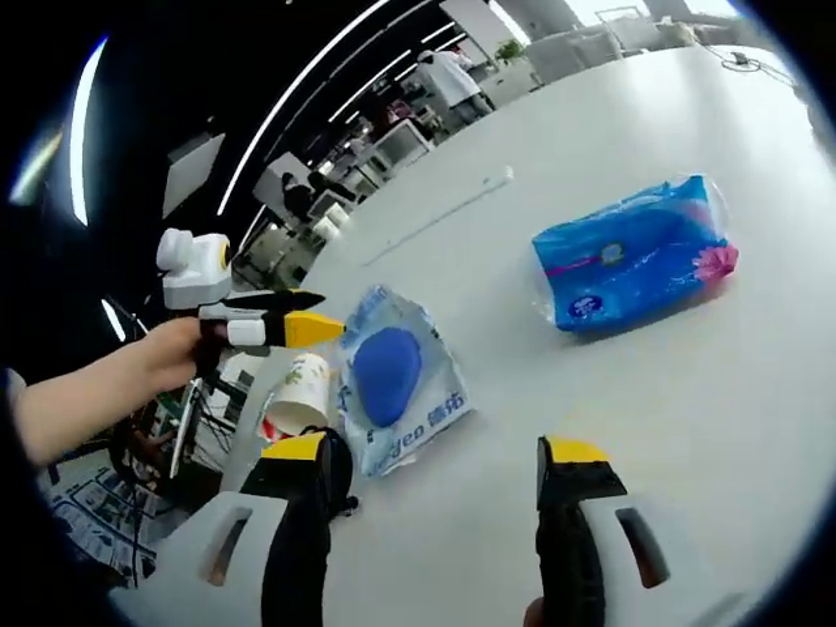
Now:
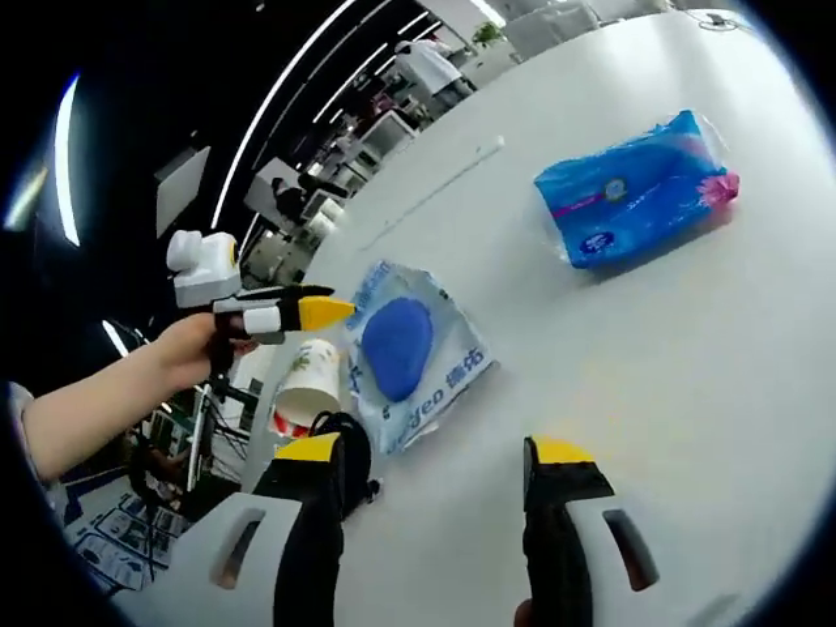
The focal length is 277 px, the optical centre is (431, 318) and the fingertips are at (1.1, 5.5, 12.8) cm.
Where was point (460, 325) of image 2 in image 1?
[446, 368]
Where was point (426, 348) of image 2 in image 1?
[413, 381]
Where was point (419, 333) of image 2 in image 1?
[408, 366]
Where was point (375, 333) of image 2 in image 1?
[366, 358]
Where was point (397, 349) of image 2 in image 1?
[385, 378]
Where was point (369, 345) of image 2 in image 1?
[359, 368]
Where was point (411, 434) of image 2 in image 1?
[391, 462]
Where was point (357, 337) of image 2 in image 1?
[349, 357]
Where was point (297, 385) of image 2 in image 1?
[287, 399]
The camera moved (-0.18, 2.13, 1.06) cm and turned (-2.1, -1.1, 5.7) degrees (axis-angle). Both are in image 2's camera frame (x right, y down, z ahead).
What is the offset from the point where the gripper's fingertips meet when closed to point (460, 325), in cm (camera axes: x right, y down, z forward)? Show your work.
Match in image 1: (446, 368)
Lens distortion: small
With the camera's turn undone = (446, 368) rotated by (2.1, 1.1, -5.7) degrees = (456, 356)
Shift in y = 356 − 325 = 31 px
Pixels from centre = 356 − 318 = 38 px
Depth = (focal length × move down − pixels from centre × move ahead) ÷ shift = (277 × 2.13 − 38 × 1.06) ÷ 31 = (590.01 − 40.28) ÷ 31 = 549.73 ÷ 31 = 17.7 cm
Right of the camera = (x − centre x) × depth ÷ focal length = (460 − 431) × 17.7 ÷ 277 = 1.9 cm
Down from the camera = (y − centre y) × depth ÷ focal length = (325 − 318) × 17.7 ÷ 277 = 0.4 cm
Offset = (right, down, depth) − fingertips = (1.9, 0.4, 17.7) − (1.1, 5.5, 12.8) = (0.8, -5.1, 4.9) cm
Is that point where the fingertips would close? no
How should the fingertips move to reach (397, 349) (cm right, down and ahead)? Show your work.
Match in image 1: (385, 378)
Lens distortion: too large to triangulate
Depth ≈ 22.2 cm
Right of the camera = (x − centre x) × depth ÷ focal length = (397 − 431) × 22.2 ÷ 277 = -2.7 cm
Down from the camera = (y − centre y) × depth ÷ focal length = (349 − 318) × 22.2 ÷ 277 = 2.5 cm
Offset = (right, down, depth) − fingertips = (-2.7, 2.5, 22.2) − (1.1, 5.5, 12.8) = (-3.8, -3.0, 9.4) cm
Is that point where the fingertips would close? no
